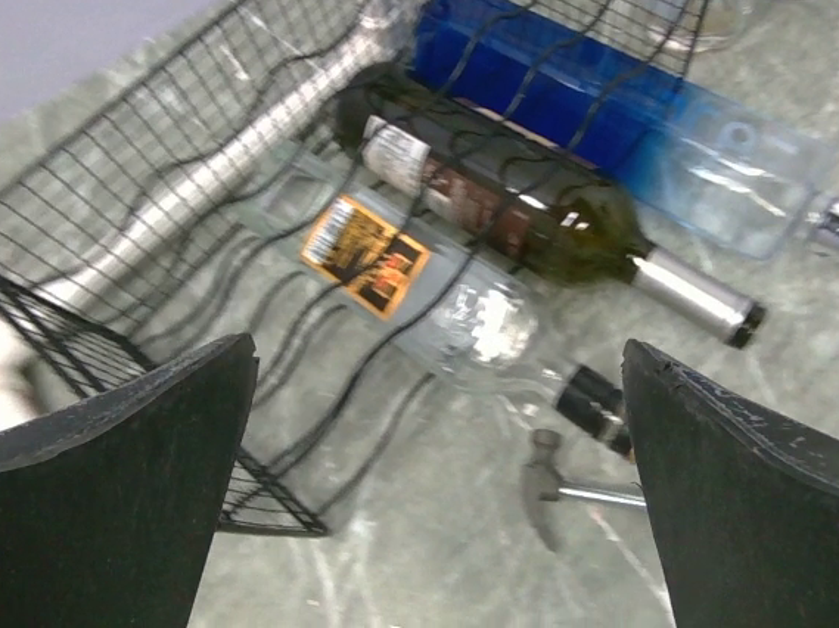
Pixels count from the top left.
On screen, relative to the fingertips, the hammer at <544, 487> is lower.
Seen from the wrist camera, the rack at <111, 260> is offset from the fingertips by 23.6 cm left.
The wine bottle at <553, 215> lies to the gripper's right.
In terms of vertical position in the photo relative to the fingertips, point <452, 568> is further down.
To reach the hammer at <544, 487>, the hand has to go right.
